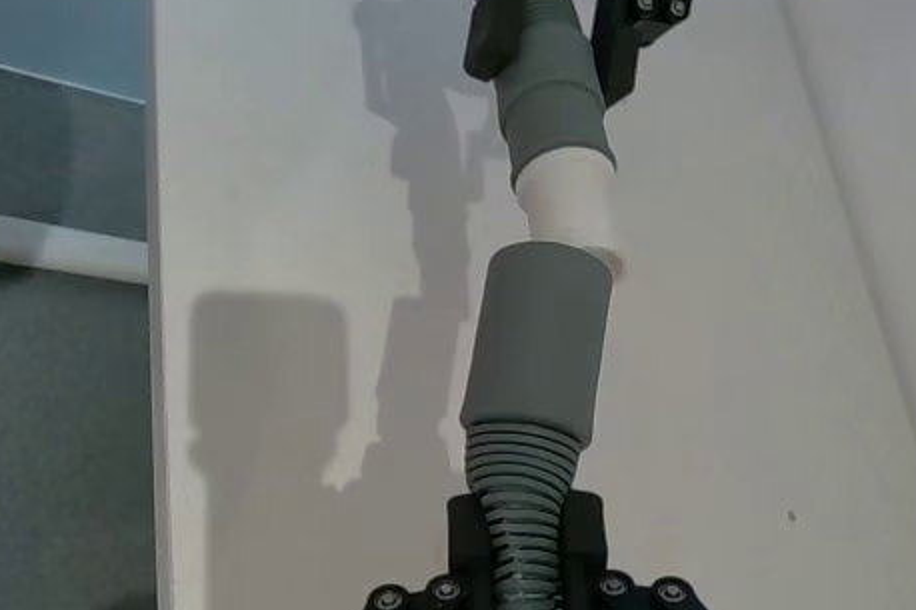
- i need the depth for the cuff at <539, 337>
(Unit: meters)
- About 0.175 m.
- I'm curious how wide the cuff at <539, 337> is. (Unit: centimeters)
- About 2.8 cm.
